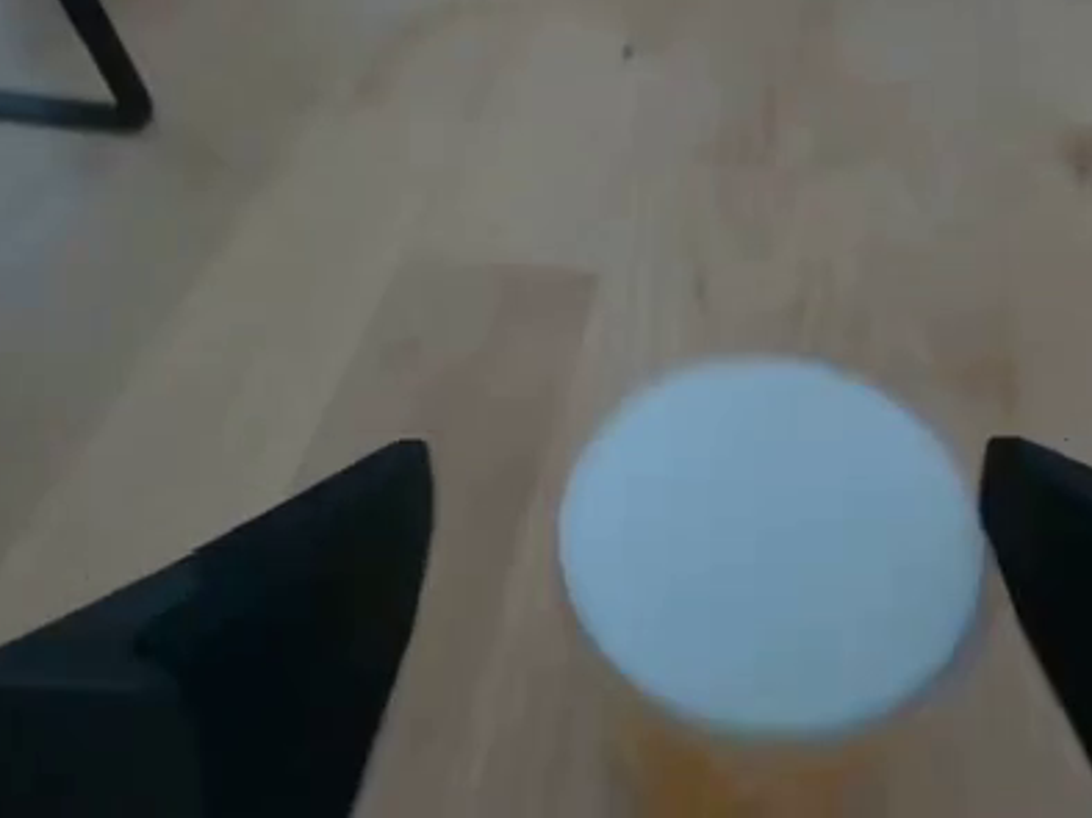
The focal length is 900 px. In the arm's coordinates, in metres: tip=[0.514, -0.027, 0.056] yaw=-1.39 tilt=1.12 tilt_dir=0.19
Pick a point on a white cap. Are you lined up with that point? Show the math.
White cap: pixel (771, 544)
Spot straight below the gripper: (711, 483)
Error right in the image ≈ 0.005 m
Error up in the image ≈ -0.014 m
Image right, in the arm's axes = (cos(yaw), sin(yaw)) = (cos(-1.39), sin(-1.39)) = (0.180, -0.984)
Image up, in the arm's axes = (-sin(yaw), cos(yaw)) = (0.984, 0.180)
Move = error right × image right + error up × image up = 0.005 × (0.180, -0.984) + (-0.014) × (0.984, 0.180) = (-0.013, -0.007) m
New position = tip + move = (0.514, -0.027) + (-0.013, -0.007) = (0.501, -0.034) m
Length of the move = √((-0.013)² + (-0.007)²) = 0.015 m
Lined up (within 0.02 m)? 0.015 < 0.02, so yes
